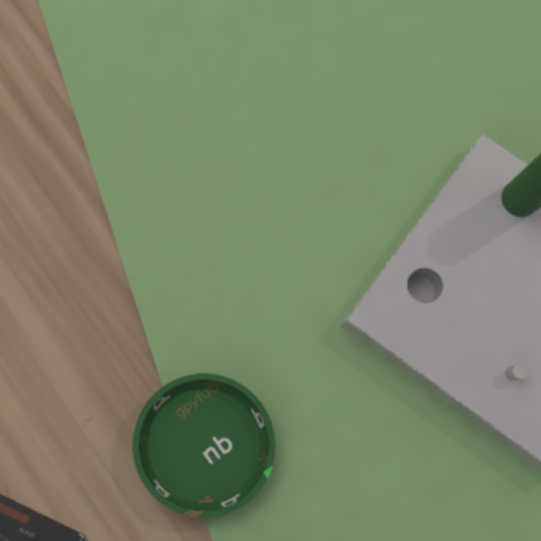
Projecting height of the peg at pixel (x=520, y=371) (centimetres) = 0.9
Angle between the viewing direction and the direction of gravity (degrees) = 14
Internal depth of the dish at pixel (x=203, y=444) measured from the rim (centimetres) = 0.9
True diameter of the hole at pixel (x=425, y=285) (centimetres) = 1.5
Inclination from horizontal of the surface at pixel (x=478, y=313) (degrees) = 0
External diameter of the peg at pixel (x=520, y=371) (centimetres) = 0.6
